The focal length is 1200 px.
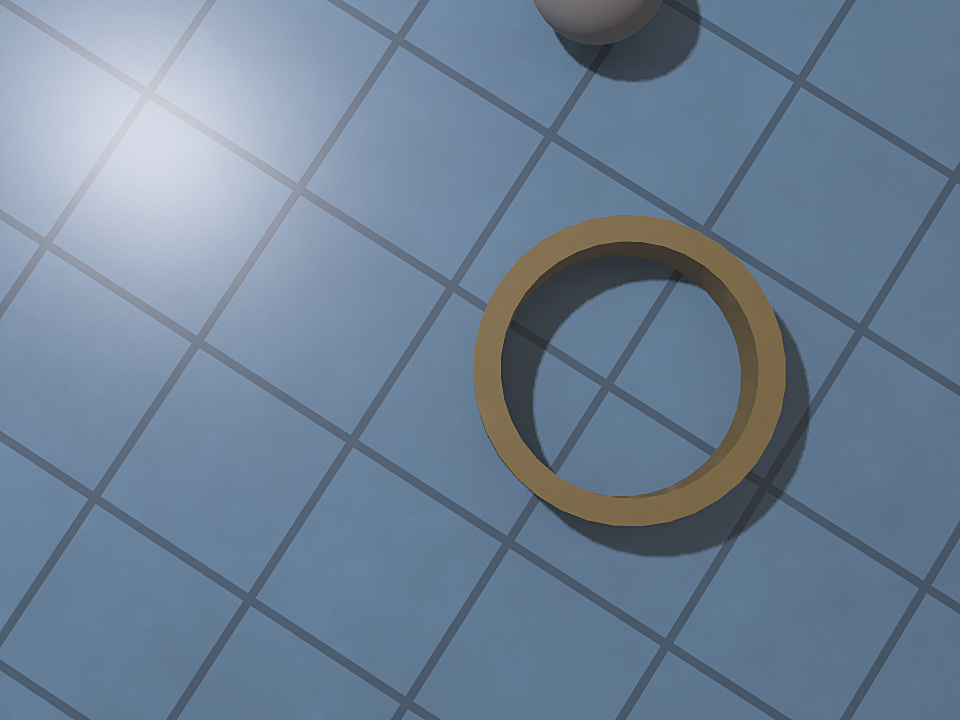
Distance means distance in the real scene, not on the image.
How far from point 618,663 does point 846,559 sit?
78mm

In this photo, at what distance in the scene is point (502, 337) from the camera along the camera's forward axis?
0.35 meters

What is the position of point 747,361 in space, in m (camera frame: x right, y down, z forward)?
(0.082, 0.000, 0.367)

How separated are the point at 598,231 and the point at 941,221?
4.50 inches

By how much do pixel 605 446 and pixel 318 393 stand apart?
0.300 feet

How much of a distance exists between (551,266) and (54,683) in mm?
199

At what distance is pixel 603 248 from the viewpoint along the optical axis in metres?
0.36

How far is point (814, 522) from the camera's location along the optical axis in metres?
0.37

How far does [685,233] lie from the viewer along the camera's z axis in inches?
14.05

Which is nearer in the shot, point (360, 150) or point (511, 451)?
point (511, 451)

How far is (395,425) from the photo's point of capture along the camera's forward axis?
0.38 metres

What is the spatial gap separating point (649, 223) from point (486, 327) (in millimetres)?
58

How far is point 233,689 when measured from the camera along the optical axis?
1.211 feet

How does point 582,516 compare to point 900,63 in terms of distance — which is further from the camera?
point 900,63

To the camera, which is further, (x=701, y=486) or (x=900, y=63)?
(x=900, y=63)

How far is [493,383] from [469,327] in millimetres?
32

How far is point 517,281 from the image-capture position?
1.167ft

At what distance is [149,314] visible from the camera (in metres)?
0.38

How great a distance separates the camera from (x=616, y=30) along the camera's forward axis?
0.36 meters

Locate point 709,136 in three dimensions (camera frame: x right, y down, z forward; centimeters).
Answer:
(7.3, -7.1, 38.4)

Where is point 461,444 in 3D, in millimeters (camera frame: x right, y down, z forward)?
(-6, 26, 375)
